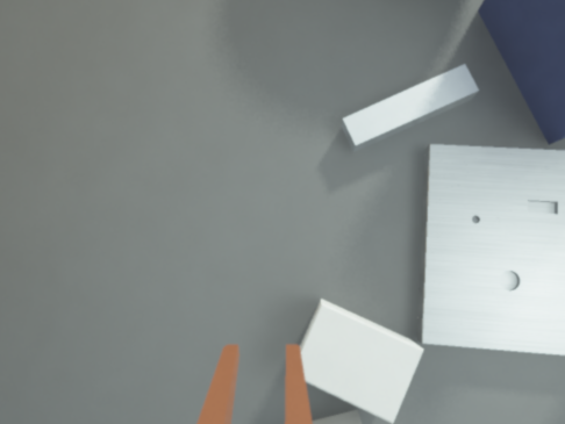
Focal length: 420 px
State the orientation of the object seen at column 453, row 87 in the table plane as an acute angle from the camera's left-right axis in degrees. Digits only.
23
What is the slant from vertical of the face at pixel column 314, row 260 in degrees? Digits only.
90
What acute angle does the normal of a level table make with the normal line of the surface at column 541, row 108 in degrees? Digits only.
90
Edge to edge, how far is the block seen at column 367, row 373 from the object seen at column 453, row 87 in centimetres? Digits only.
11
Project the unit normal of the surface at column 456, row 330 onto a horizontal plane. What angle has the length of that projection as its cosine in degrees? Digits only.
90
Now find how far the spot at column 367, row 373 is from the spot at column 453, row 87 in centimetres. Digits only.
19
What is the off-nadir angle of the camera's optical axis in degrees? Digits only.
10
